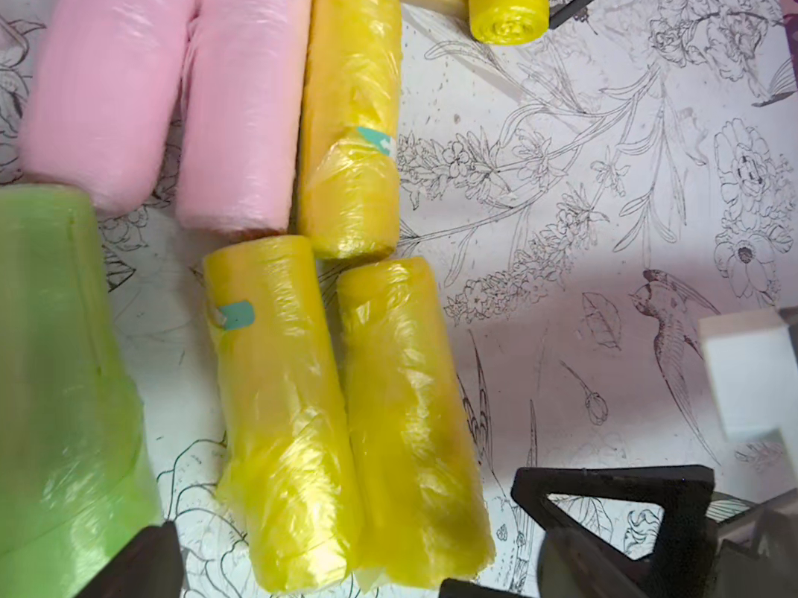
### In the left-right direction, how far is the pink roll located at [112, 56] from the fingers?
left: 0.101 m

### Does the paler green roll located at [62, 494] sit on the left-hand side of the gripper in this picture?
yes

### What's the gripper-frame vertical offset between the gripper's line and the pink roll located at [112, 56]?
up: 0.070 m

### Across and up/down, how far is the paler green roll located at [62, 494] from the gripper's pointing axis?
left: 0.101 m, then down: 0.050 m

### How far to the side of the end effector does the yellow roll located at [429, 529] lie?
right: 0.029 m

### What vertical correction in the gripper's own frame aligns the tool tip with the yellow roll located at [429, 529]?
down: 0.107 m

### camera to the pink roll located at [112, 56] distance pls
0.201 m

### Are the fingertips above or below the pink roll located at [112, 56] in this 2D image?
below

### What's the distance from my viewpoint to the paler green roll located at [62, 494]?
0.168 m

